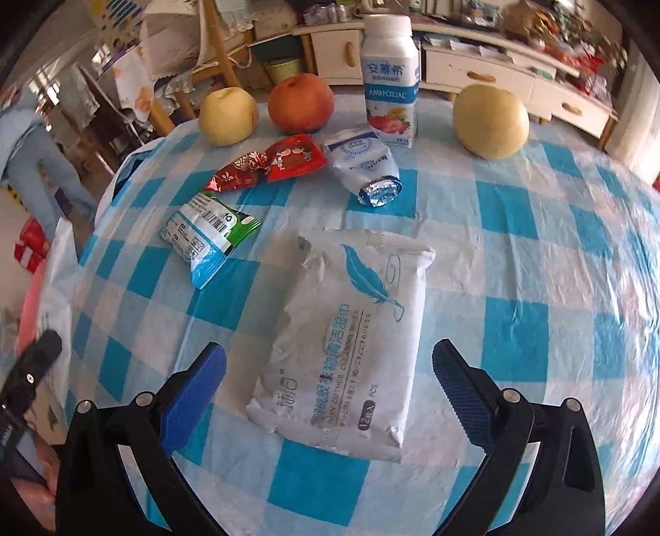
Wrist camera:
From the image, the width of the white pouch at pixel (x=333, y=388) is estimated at 3 inches.
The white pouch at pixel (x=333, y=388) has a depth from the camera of 5 inches.
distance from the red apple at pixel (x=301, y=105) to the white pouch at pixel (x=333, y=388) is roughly 10 inches
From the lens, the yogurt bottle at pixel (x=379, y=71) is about 6 inches away.
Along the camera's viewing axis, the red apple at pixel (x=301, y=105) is 9 inches out.
